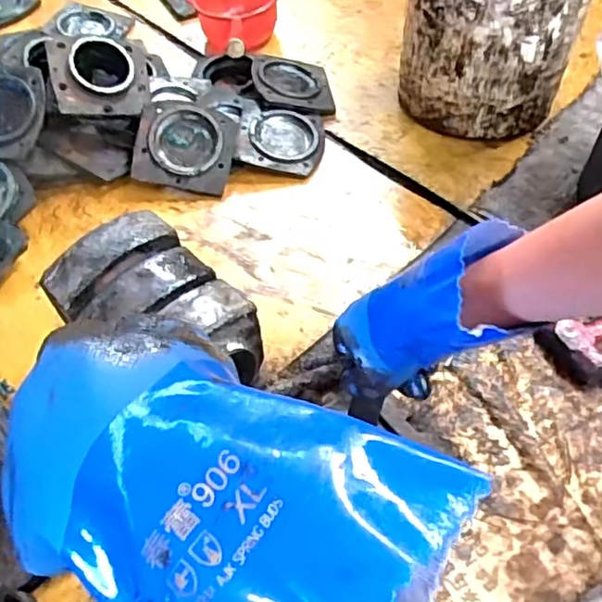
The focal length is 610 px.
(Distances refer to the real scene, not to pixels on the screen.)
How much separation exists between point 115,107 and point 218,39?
0.275 m

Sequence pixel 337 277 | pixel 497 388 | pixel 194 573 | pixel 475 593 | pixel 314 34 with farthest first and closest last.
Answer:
pixel 314 34, pixel 337 277, pixel 497 388, pixel 475 593, pixel 194 573

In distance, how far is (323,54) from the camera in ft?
3.630

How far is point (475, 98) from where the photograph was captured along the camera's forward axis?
89.7 cm

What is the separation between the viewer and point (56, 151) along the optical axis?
0.979m

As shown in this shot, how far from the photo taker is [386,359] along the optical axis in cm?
47.1

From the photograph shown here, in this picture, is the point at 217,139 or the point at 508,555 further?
the point at 217,139

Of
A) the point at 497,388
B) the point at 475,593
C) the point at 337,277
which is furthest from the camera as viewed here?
the point at 337,277

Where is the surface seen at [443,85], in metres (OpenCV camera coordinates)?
(0.208, -0.316, 0.899)

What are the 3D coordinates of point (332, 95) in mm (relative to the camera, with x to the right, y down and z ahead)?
(53, -343, 1025)

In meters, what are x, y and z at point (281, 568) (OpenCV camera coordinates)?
(-0.005, 0.071, 0.163)

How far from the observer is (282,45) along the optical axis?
1130 mm

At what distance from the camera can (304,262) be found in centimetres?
86.8

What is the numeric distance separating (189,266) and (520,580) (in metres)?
0.469

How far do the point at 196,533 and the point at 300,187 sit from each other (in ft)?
2.669

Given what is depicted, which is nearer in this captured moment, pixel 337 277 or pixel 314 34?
pixel 337 277

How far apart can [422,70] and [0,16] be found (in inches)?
38.84

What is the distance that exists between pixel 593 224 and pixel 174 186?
71.5 cm

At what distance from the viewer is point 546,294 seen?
0.374 meters

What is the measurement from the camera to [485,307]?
401 millimetres

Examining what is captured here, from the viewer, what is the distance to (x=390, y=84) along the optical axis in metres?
1.039

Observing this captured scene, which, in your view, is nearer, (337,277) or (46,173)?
(337,277)

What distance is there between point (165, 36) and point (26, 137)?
415 mm
